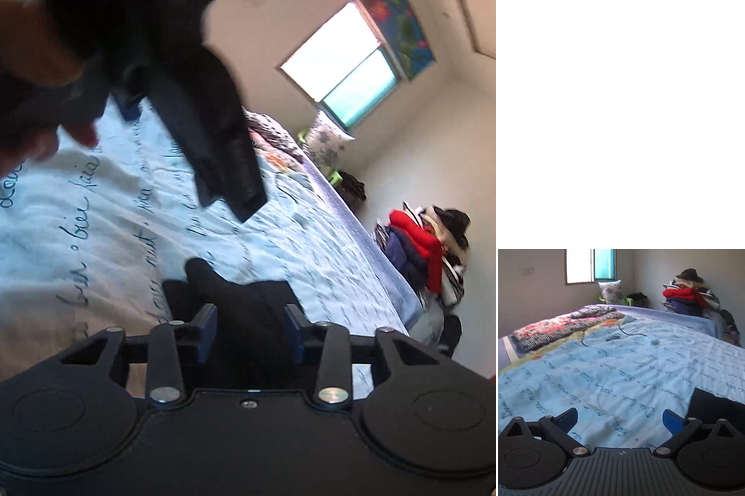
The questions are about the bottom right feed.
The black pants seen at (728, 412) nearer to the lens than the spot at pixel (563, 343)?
yes

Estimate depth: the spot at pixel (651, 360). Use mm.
The spot at pixel (651, 360) sits about 415 mm away.

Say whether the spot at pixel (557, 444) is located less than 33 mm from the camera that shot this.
no

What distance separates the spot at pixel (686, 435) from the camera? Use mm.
Around 68 mm.

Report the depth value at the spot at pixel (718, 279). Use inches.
Around 62 in.

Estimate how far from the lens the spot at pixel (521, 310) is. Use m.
Maybe 1.37 m.

